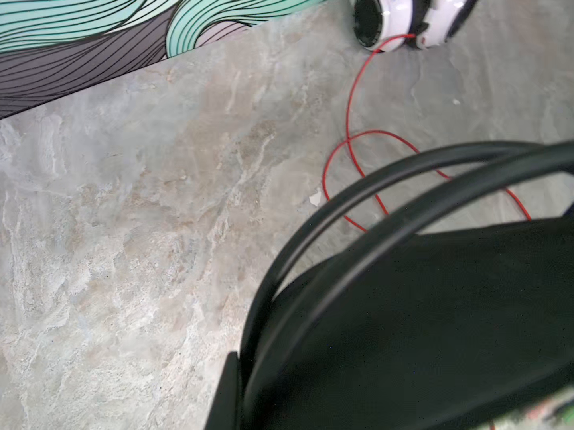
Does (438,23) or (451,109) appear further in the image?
(451,109)

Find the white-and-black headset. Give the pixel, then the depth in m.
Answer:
(390, 4), 0.367 m

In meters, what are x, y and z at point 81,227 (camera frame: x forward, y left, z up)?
(0.345, 0.296, -0.017)

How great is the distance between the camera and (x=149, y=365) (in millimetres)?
306

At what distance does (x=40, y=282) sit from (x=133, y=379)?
182 mm

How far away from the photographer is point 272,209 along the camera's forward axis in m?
0.37

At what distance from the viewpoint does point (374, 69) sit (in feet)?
1.45

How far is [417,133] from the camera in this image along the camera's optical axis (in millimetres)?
414

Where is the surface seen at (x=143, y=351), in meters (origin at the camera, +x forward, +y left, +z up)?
(0.309, 0.179, -0.158)

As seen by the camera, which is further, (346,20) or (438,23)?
(346,20)

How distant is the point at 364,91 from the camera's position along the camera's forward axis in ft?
1.41

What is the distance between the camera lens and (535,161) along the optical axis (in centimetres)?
6.2

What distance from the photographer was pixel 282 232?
36.2cm

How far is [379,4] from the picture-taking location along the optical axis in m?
0.37

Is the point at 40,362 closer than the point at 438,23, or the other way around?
the point at 40,362

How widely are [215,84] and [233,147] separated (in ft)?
0.38

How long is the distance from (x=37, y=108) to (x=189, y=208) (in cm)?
32.7

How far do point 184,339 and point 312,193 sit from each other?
0.795 feet
